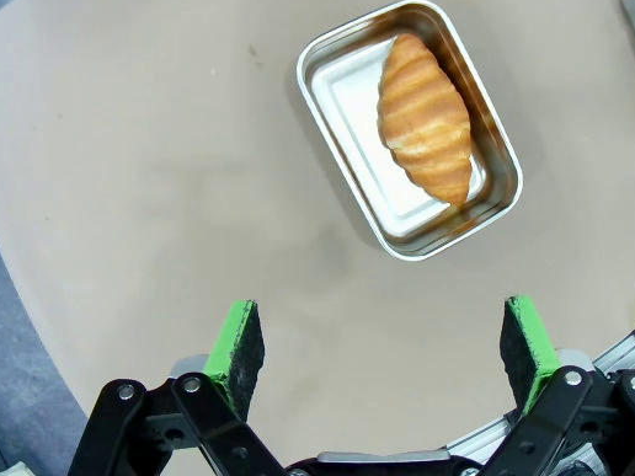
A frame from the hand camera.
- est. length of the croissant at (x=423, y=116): 5.0 inches
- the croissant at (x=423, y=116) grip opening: 2.8 inches
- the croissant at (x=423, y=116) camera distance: 13.4 inches
